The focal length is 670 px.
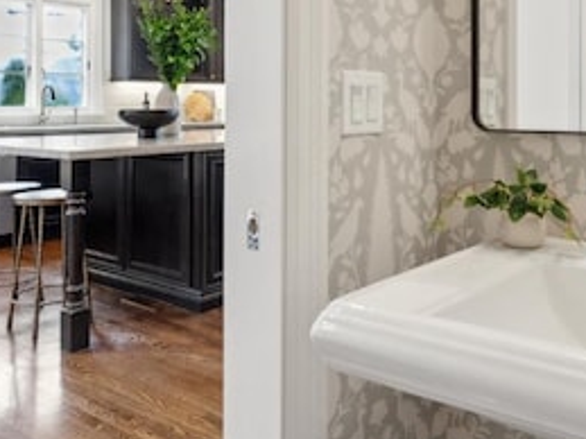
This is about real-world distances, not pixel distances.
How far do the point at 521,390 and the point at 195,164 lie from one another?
3133 millimetres

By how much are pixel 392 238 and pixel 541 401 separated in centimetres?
61

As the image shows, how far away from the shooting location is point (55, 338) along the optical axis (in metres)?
3.55

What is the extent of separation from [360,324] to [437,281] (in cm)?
22

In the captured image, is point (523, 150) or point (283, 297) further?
point (523, 150)

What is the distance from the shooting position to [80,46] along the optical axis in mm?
6329

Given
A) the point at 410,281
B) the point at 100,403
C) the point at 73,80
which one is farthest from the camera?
the point at 73,80

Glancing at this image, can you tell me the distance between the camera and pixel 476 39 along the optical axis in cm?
131

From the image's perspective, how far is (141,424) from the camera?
2.61 metres

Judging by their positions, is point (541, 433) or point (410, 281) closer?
point (541, 433)

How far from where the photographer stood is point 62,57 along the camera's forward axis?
625cm

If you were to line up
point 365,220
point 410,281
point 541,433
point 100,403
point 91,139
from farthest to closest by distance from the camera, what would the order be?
point 91,139, point 100,403, point 365,220, point 410,281, point 541,433

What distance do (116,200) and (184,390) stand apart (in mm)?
1633

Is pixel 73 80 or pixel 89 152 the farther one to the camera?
pixel 73 80

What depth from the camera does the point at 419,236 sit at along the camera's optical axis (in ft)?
4.39

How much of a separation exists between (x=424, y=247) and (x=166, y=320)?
255 cm

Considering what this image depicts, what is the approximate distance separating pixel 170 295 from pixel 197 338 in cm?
55

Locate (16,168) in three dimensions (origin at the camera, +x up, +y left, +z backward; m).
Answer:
(0.43, 2.03, -5.60)

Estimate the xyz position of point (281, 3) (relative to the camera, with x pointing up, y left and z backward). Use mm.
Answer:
(321, 15, -983)

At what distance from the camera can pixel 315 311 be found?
1.10m

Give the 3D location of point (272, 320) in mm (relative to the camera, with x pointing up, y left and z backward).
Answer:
(-147, 22, -1079)

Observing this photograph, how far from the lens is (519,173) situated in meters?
1.22

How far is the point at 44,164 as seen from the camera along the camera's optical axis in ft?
18.9
